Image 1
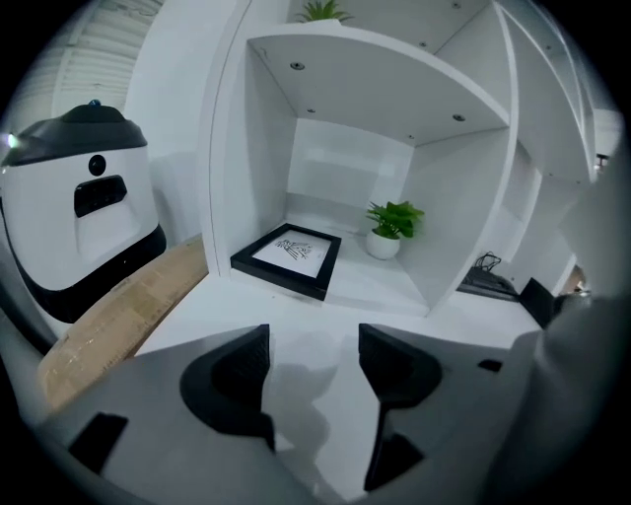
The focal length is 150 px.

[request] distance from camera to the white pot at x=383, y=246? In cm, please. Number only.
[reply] 23.1
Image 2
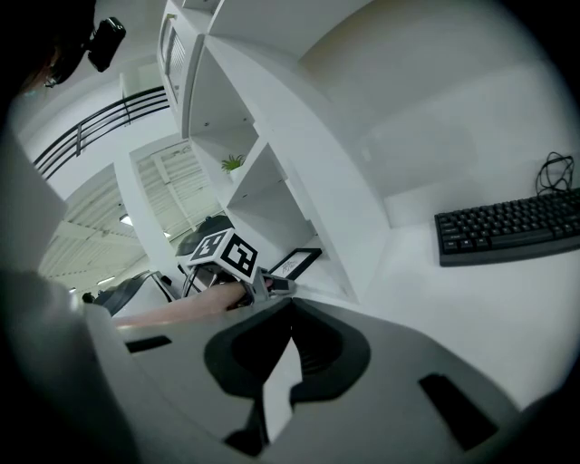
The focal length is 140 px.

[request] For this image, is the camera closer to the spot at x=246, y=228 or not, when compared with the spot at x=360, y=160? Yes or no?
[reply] no
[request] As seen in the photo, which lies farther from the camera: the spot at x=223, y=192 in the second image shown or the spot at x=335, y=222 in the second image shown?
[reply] spot at x=223, y=192 in the second image shown
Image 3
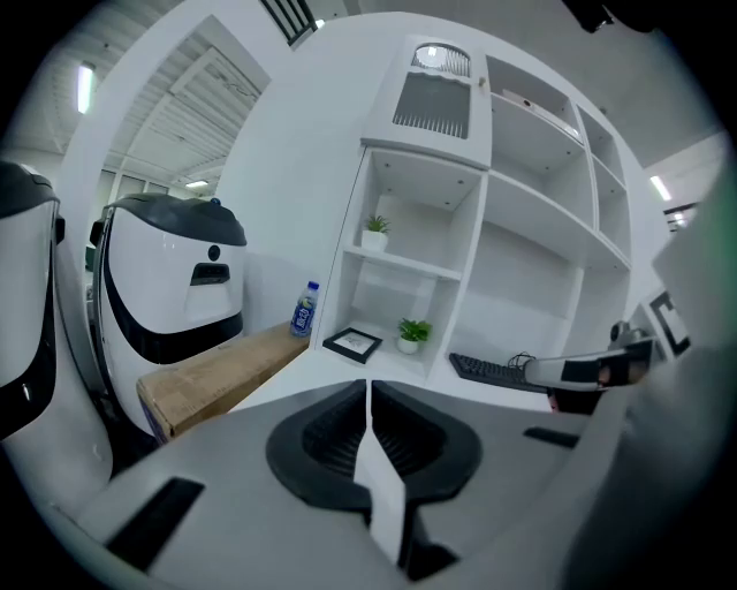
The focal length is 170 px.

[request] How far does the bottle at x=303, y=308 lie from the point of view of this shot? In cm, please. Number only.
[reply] 58.8
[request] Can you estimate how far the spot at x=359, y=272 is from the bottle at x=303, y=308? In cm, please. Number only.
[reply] 23.4
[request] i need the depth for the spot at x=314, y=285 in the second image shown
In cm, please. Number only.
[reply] 25.5
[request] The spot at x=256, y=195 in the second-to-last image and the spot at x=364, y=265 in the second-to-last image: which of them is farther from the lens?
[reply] spot at x=256, y=195 in the second-to-last image
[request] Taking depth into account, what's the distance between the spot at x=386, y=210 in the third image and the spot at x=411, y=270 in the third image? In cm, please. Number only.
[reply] 28.7
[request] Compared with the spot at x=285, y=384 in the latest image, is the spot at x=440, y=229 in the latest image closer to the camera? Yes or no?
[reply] no
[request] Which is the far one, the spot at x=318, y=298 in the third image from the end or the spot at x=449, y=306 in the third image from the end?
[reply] spot at x=449, y=306 in the third image from the end
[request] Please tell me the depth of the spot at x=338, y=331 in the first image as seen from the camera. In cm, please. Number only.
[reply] 12.6
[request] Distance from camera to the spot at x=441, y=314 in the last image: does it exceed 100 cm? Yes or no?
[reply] no
